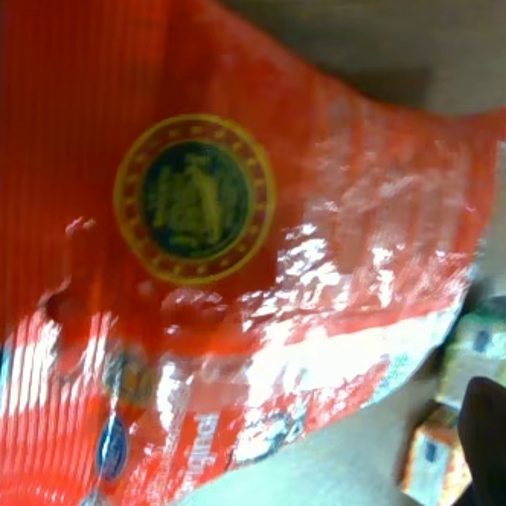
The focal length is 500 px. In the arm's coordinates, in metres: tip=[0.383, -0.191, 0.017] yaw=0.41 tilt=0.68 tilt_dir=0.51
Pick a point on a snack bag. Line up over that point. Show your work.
Snack bag: at (240, 211)
Going straight down, the gripper lands at: (203, 398)
Offset right in the image ≈ 0.009 m
Offset up in the image ≈ 0.038 m
Image right, in the arm's axes = (cos(yaw), sin(yaw)) = (cos(0.41), sin(0.41)) = (0.917, 0.399)
Image up, in the arm's axes = (-sin(yaw), cos(yaw)) = (-0.399, 0.917)
Move = offset right × image right + offset up × image up = 0.009 × (0.917, 0.399) + 0.038 × (-0.399, 0.917) = (-0.007, 0.038) m
Goal = tip + move = (0.383, -0.191) + (-0.007, 0.038) = (0.376, -0.153) m
Distance to move = √((-0.007)² + 0.038²) = 0.039 m
Lined up to begin with (within 0.02 m)? 0.039 ≥ 0.02, so no
